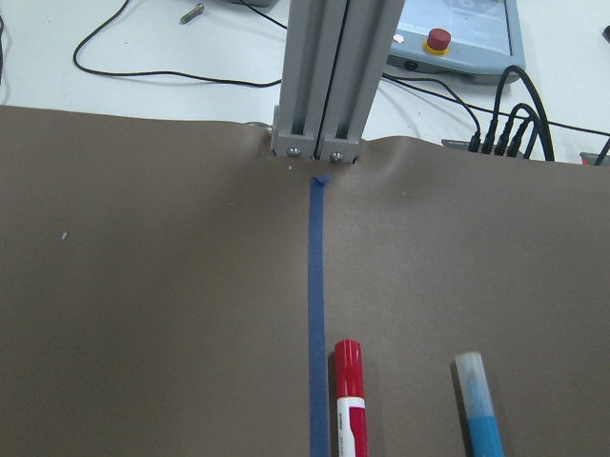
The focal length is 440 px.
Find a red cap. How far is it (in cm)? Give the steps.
Location: (348, 354)
Edges: (346, 340), (350, 396)
Apparent size = sqrt((350 - 346)^2 + (396 - 340)^2) = 56 px
Actual size ≈ 3.1 cm
Distance = focal length * actual size / apparent size = 440 * 3.1 / 56 = 24.4 cm
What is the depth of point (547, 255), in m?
0.323
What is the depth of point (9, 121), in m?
0.324
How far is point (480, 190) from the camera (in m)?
0.351
